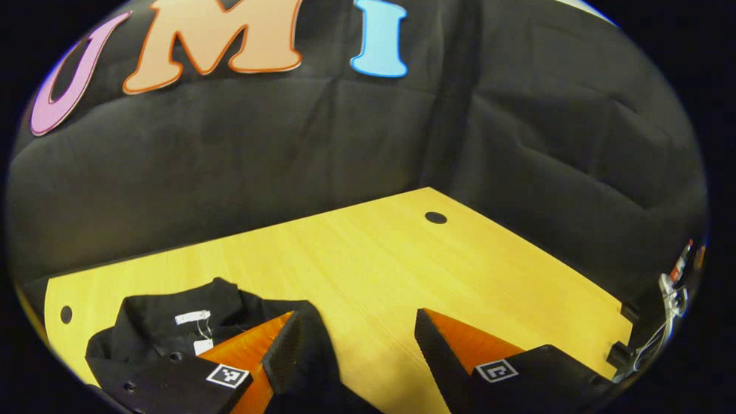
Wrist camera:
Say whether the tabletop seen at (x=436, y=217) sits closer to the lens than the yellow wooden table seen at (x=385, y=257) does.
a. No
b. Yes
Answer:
a
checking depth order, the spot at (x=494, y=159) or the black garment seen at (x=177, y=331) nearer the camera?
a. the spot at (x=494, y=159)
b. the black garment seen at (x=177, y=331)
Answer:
b
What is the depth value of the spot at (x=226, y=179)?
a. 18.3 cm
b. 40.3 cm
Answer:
b
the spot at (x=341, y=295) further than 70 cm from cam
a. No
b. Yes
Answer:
a
